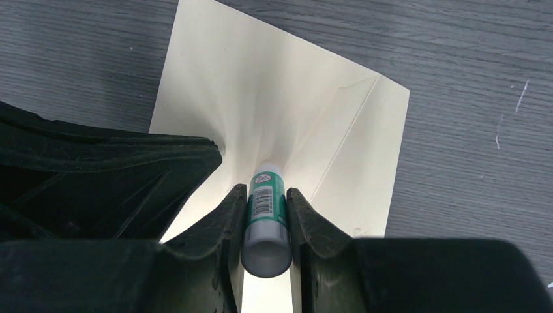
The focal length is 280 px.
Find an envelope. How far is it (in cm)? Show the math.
Position in the image: (294, 109)
Edge pixels: (153, 114), (397, 157)
Size in the image = √((397 - 153)² + (157 - 114)²) = 248 px
Actual size ≈ 14.7 cm
Distance from the camera = focal length · actual size / size in the image = 280 · 14.7 / 248 = 16.6 cm
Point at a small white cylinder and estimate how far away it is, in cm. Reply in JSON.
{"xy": [265, 249], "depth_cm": 10.6}
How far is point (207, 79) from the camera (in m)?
0.157
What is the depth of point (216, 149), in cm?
16.3
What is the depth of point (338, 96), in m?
0.155
